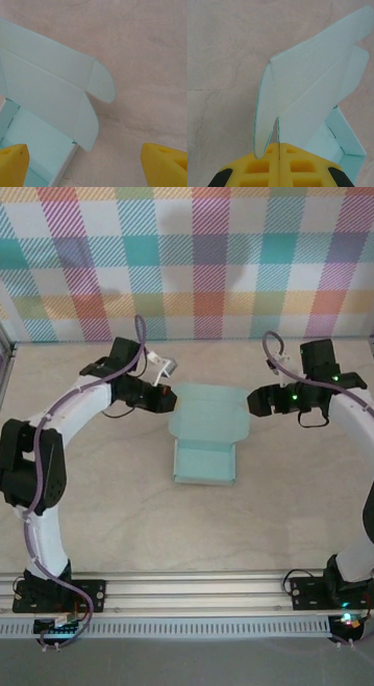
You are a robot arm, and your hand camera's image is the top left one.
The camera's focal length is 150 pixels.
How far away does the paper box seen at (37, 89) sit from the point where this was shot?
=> 20.3 centimeters
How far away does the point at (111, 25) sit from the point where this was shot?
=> 30.1 centimeters
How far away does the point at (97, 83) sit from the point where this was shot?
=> 15.4 centimeters
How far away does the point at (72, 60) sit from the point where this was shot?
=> 15.5 centimeters
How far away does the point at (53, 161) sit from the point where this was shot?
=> 27.1 centimeters
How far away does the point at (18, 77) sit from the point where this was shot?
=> 21.0 centimeters
